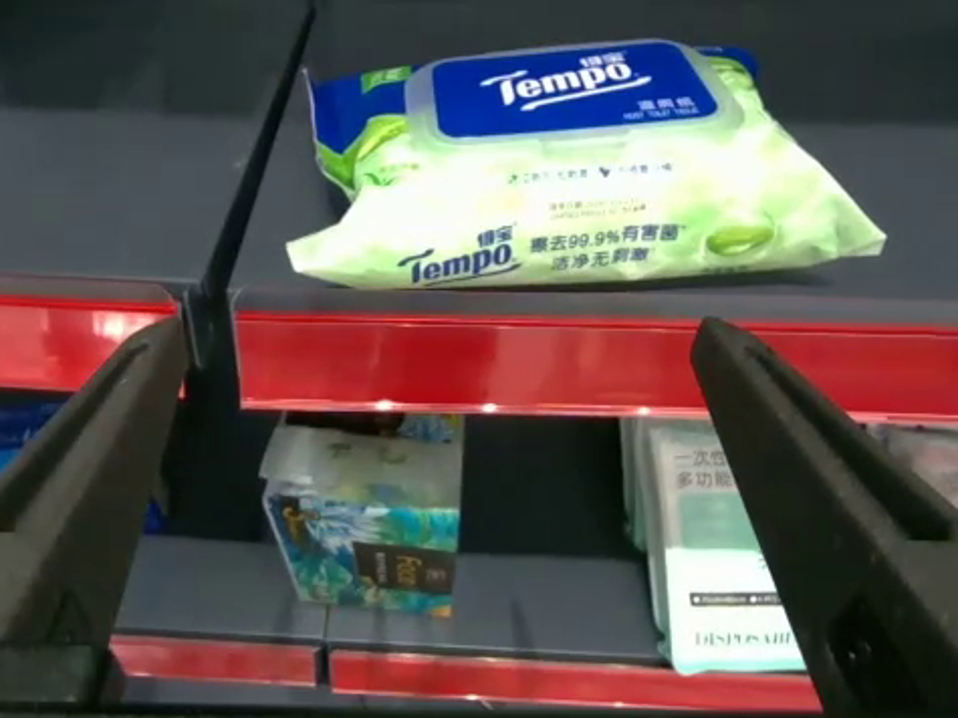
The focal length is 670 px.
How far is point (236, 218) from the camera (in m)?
0.288
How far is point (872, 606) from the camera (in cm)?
7.6
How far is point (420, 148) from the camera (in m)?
0.235
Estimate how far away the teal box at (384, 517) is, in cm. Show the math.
Physical size ≈ 13.4 cm
Endpoints: (269, 517), (458, 517)
Apparent size = 458 − 269 = 189 px
Depth = focal length × physical size ÷ apparent size = 670 × 13.4 ÷ 189 = 47.5 cm
